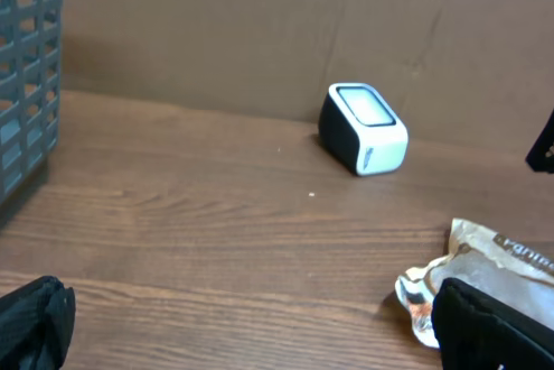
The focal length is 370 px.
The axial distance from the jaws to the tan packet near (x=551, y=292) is 17.0 cm.
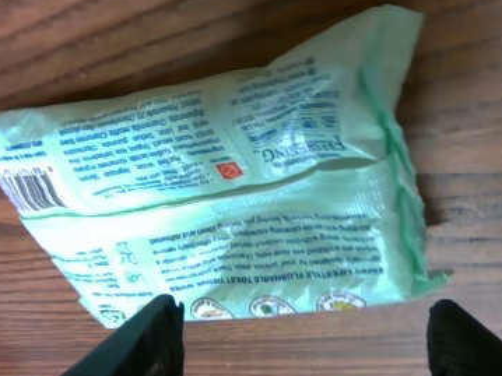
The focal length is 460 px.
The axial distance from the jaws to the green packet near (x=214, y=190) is 2.0 cm.
